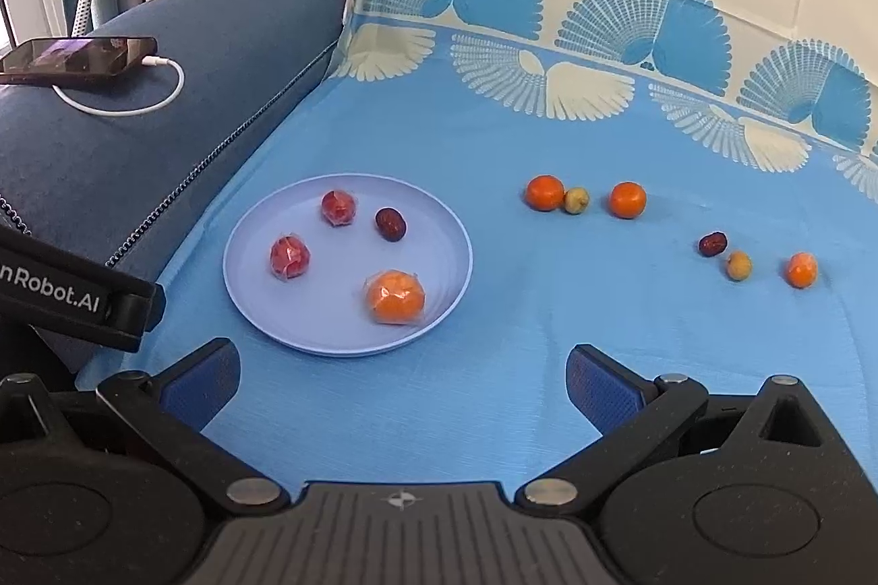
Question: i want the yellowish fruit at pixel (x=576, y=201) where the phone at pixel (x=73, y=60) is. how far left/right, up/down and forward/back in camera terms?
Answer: 45.7 cm left, then 11.8 cm up, then 13.1 cm back

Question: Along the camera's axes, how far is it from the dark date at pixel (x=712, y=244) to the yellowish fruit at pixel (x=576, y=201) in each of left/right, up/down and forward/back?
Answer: 13.5 cm left, then 4.4 cm up, then 4.8 cm forward

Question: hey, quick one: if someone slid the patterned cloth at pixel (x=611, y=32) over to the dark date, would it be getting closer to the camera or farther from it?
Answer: closer

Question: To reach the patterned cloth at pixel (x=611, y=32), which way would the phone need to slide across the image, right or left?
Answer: right

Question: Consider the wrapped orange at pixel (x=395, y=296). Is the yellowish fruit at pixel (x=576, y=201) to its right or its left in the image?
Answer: right

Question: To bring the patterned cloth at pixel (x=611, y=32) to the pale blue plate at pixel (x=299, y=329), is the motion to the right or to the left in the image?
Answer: left

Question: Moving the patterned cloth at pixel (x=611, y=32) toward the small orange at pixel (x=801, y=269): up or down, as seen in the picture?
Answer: down

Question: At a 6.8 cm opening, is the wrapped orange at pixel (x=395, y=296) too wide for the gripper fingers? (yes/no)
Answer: no

